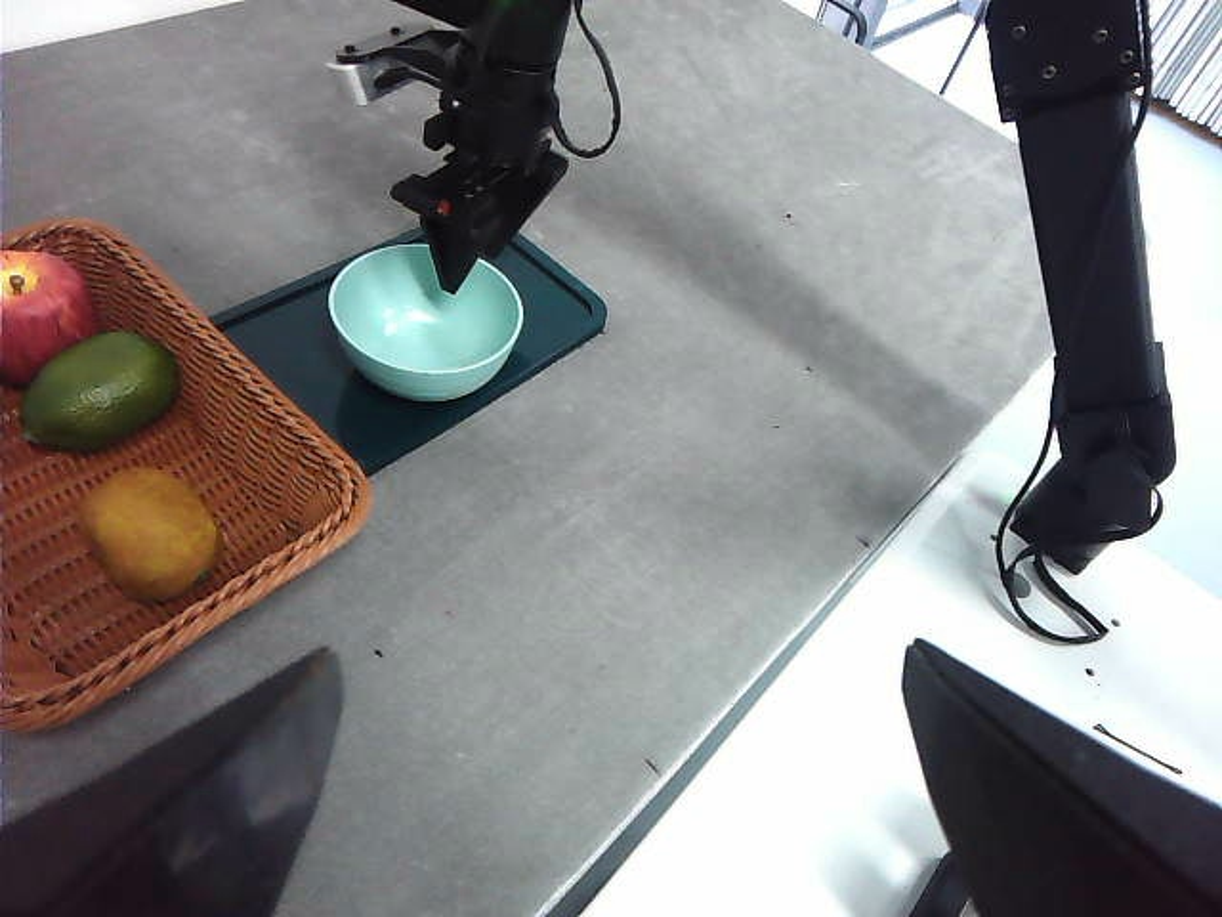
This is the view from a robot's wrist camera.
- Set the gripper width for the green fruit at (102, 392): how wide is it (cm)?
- Somewhere near 5.6 cm.
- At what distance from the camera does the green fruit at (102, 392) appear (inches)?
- Its depth is about 18.6 in.
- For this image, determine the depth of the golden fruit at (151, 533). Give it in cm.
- 42.8 cm from the camera.
